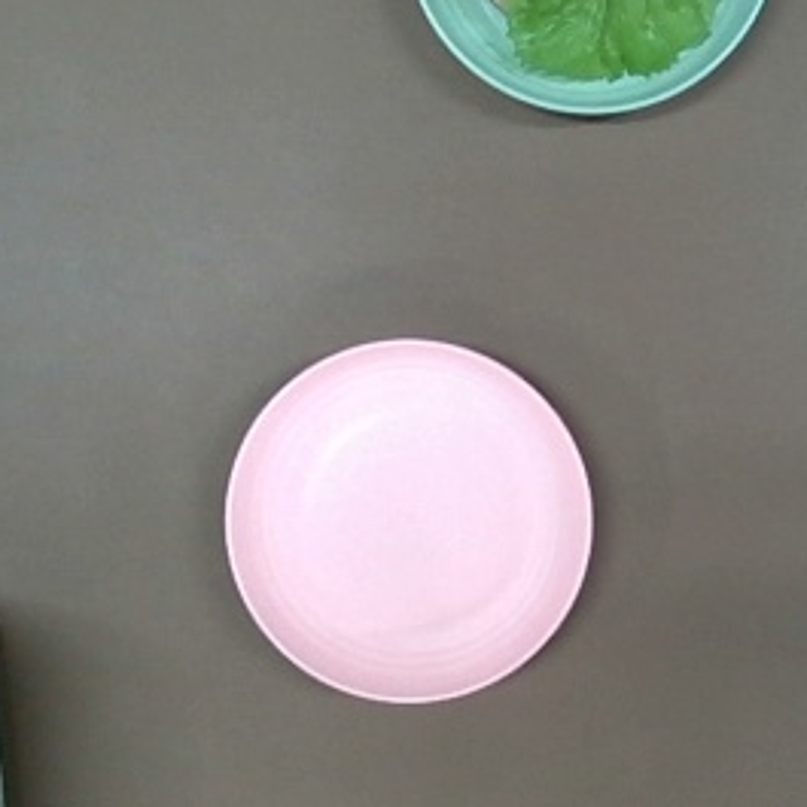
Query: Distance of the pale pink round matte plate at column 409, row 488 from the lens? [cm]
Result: approx. 65.5 cm
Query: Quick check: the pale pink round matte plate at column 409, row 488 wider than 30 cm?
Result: no
